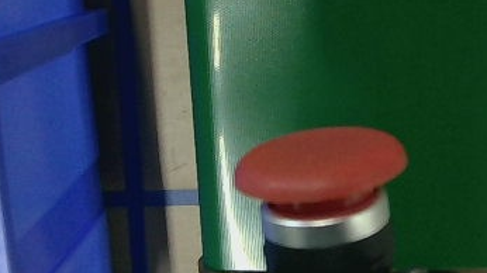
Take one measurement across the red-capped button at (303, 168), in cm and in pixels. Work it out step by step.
Physical span: about 3.6 cm
Edge pixels: (237, 168), (404, 168)
Apparent span = 404 - 237 = 167 px
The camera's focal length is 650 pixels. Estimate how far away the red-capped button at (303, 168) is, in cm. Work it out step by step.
Depth = focal length * physical span / apparent span = 650 * 3.6 / 167 = 14.0 cm
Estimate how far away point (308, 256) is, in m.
0.133
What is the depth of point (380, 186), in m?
0.144
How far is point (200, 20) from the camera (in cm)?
29.2
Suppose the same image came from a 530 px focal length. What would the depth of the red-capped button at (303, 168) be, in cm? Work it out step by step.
Depth = focal length * physical span / apparent span = 530 * 3.6 / 167 = 11.4 cm
